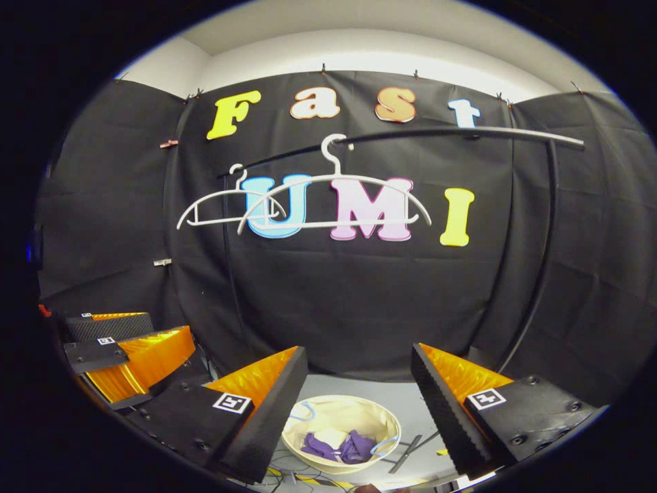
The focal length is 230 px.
Where in the image do you see the cream laundry hamper, and how far from the camera (in cm)?
Answer: 354,414, 52.8 cm
How far is it from the spot at pixel 408,311 over to the spot at pixel 221,315 (cm)?
Answer: The distance from the spot at pixel 408,311 to the spot at pixel 221,315 is 96.3 cm.
Locate a rail and estimate the distance from the camera (cm).
Answer: 449,132, 23.8 cm
